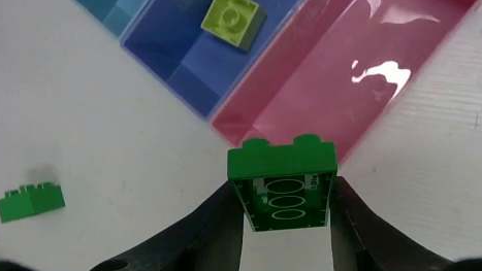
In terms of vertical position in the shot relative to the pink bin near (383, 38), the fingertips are further down.
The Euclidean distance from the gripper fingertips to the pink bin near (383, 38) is 17 centimeters.
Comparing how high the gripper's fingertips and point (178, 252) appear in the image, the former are higher.
